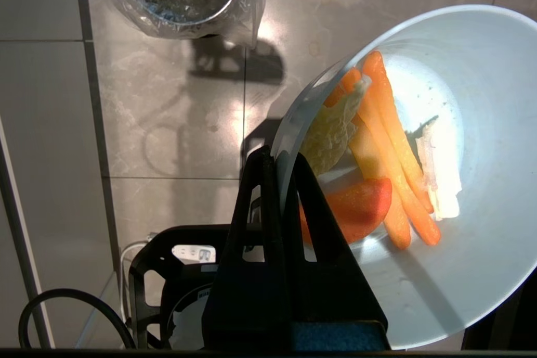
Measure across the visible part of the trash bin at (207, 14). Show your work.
Real span ≈ 23.8 cm
Endpoints: (122, 14), (262, 14)
Span in the image = 262 - 122 = 140 px
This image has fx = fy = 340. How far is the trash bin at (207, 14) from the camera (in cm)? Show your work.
Distance from the camera = focal length · real span / span in the image = 340 · 23.8 / 140 = 57.8 cm
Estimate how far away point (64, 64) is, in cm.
64.2
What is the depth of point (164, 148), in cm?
91.1
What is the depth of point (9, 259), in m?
0.491
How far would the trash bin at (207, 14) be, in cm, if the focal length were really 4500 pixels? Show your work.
Distance from the camera = focal length · real span / span in the image = 4500 · 23.8 / 140 = 765.0 cm
